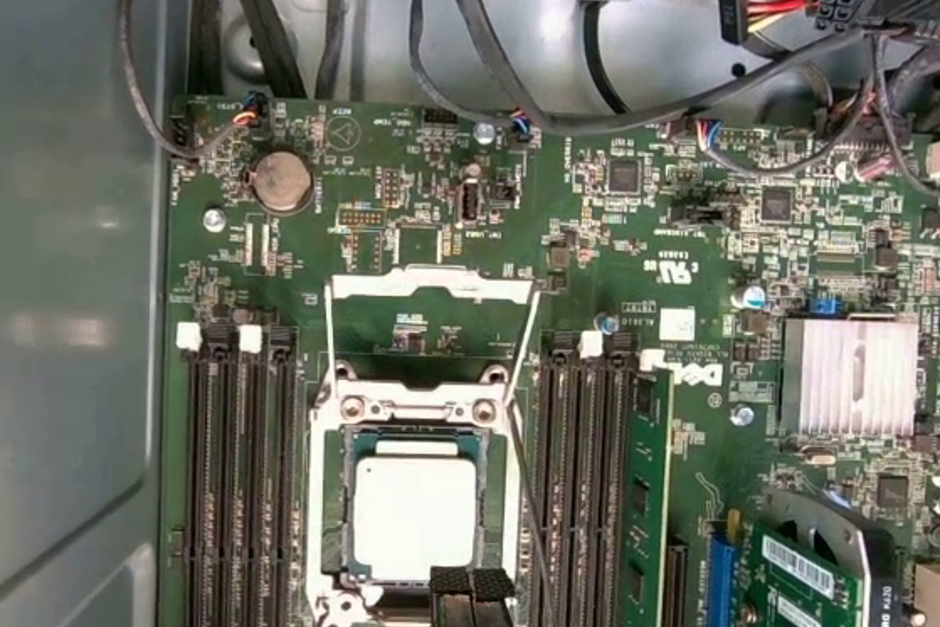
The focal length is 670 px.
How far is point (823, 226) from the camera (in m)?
0.246
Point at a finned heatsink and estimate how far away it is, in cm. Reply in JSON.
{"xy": [850, 368], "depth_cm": 23.6}
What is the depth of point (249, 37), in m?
0.248
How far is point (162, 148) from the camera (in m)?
0.228
